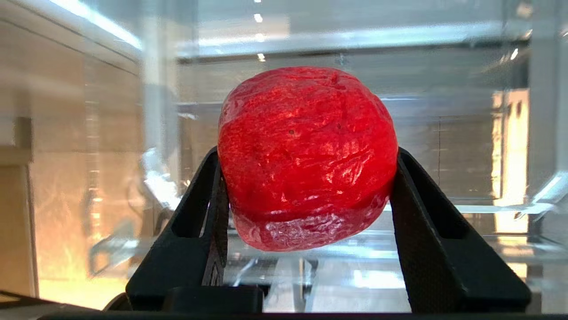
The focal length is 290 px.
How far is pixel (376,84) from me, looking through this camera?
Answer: 39.6 cm
